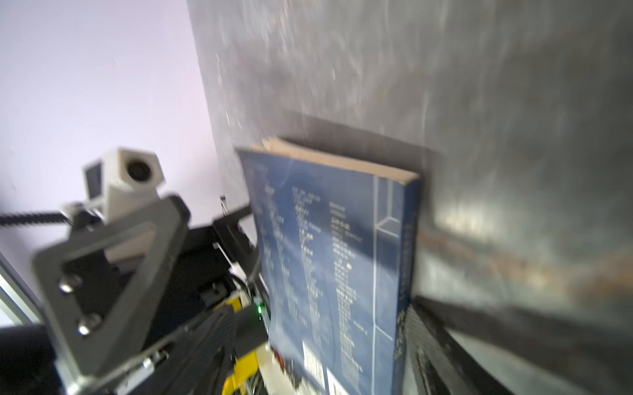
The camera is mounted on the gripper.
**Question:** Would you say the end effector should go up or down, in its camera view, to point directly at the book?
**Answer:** up

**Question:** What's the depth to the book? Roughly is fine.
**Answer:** approx. 4 inches

